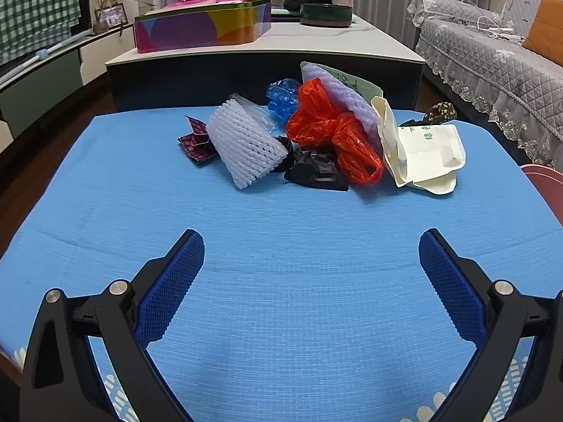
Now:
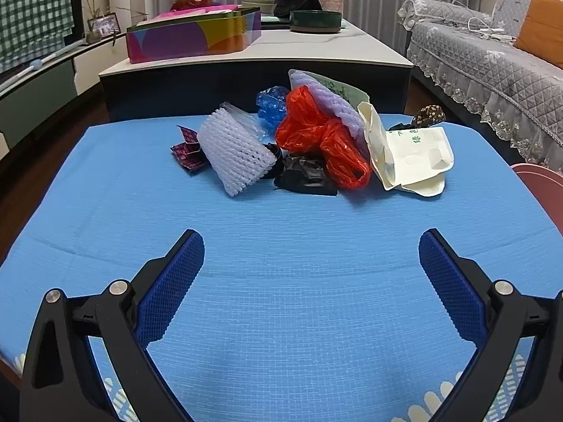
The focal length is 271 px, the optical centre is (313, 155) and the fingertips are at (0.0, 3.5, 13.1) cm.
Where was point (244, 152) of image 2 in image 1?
[254, 144]
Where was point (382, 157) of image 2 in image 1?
[395, 153]
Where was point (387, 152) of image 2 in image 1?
[400, 148]
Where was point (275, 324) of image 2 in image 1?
[283, 321]
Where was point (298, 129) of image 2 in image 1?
[309, 122]
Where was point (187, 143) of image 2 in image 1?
[195, 134]
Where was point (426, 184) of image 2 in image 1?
[438, 182]
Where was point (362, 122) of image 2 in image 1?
[376, 117]
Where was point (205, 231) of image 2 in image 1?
[212, 225]
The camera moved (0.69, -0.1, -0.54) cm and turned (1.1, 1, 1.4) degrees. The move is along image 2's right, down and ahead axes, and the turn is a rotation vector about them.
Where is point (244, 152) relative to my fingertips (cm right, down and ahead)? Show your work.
In image 1: (254, 144)
Lens distortion: small
Corrected for the turn = (254, 144) rotated by (-1.1, -1, -1.4) degrees = (249, 151)
Disparity in x = 249 - 244 = 5 px, too small to triangulate
Depth ≈ 27.1 cm
Right of the camera = (x - centre x) * depth / focal length = (244 - 313) * 27.1 / 271 = -6.9 cm
Down from the camera = (y - centre y) * depth / focal length = (152 - 155) * 27.1 / 271 = -0.3 cm
Offset = (right, down, depth) - fingertips = (-6.9, -0.3, 27.1) - (0.0, 3.5, 13.1) = (-6.9, -3.8, 14.0) cm
Is that point where the fingertips would close? no
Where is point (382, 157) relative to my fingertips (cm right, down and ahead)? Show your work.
In image 1: (395, 153)
Lens distortion: small
Corrected for the turn = (395, 153) rotated by (-1.1, -1, -1.4) degrees = (390, 156)
Disparity in x = 390 - 382 = 8 px, too small to triangulate
Depth ≈ 27.1 cm
Right of the camera ≈ 7.1 cm
Down from the camera ≈ 0.2 cm
Offset = (right, down, depth) - fingertips = (7.1, 0.2, 27.1) - (0.0, 3.5, 13.1) = (7.1, -3.3, 14.0) cm
Is that point where the fingertips would close? no
